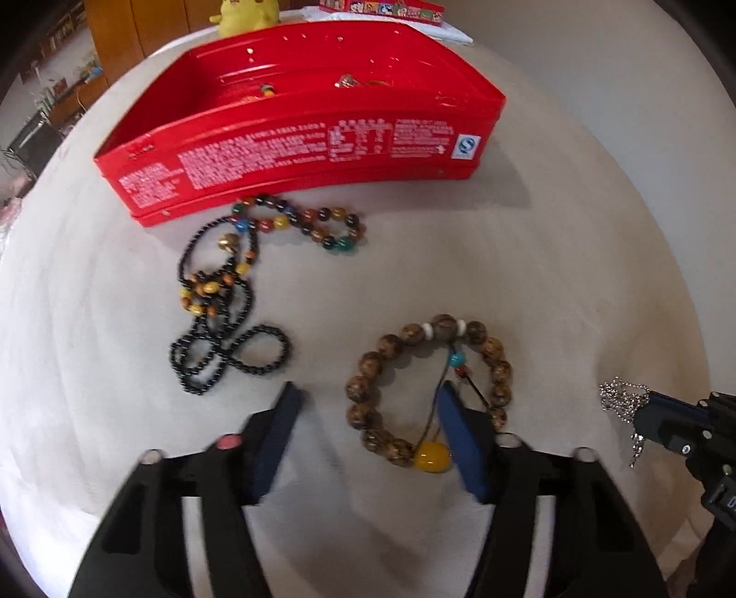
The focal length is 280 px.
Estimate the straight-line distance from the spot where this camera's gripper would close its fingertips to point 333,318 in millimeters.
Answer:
36

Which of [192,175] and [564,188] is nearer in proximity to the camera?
[192,175]

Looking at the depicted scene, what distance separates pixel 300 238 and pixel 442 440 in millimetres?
126

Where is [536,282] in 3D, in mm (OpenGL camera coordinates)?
(103, 19, -151)

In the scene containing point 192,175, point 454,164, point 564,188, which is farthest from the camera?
point 564,188

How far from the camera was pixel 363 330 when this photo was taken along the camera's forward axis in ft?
0.434

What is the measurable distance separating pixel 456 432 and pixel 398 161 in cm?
14.8

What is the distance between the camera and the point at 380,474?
10.9 cm

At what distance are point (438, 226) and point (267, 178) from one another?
104 millimetres

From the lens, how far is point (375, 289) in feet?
0.460

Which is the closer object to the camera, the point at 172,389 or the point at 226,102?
the point at 172,389

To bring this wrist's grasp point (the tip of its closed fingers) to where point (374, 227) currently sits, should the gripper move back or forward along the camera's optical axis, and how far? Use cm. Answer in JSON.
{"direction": "forward", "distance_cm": 2.3}

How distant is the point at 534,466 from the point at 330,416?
0.278 ft

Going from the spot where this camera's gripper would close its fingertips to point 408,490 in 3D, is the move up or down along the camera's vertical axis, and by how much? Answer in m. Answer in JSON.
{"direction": "down", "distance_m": 0.044}

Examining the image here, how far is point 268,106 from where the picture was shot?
0.330 feet

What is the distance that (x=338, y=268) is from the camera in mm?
143

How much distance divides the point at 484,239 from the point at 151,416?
212 mm

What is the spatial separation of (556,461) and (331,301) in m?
0.117

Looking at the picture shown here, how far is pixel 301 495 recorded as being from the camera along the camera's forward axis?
102 mm

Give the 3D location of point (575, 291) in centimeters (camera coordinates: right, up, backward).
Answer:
(13.9, 1.4, -15.2)

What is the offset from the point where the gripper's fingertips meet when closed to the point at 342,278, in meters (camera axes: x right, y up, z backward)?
(-0.012, 0.052, -0.011)

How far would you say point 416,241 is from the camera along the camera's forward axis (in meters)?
0.153

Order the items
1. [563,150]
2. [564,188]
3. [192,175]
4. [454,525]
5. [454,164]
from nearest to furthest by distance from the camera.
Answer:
1. [454,525]
2. [192,175]
3. [454,164]
4. [564,188]
5. [563,150]

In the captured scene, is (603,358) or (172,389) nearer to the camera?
(172,389)

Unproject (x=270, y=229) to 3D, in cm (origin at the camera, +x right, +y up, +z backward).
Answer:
(-5.2, 4.4, -14.0)

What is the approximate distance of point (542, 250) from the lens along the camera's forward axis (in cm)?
16.1

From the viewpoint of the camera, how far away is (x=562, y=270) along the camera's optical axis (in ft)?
0.516
